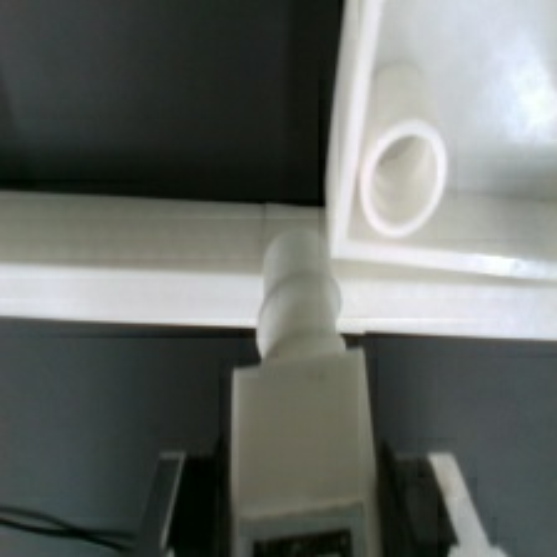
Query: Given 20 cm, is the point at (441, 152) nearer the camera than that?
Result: Yep
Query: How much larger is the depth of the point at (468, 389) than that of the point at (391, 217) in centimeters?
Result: 9
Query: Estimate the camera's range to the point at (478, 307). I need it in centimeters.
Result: 19
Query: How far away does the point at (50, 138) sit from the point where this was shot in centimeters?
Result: 19
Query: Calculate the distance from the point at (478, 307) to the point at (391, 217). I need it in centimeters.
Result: 6
